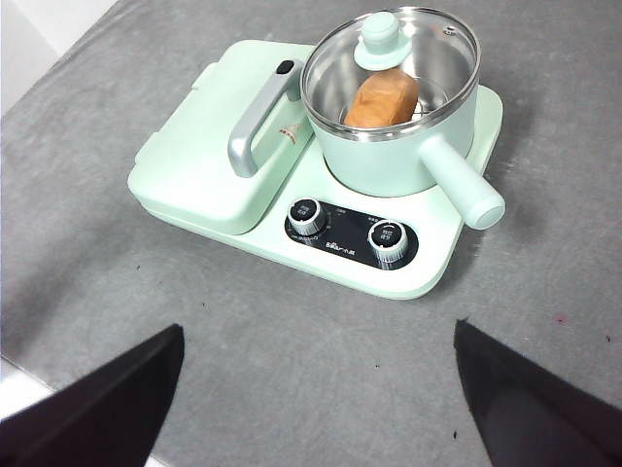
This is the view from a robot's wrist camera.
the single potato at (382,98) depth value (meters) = 0.37
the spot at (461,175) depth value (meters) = 0.34
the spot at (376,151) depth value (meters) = 0.36
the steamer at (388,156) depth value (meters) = 0.37
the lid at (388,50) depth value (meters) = 0.35
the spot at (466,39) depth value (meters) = 0.37
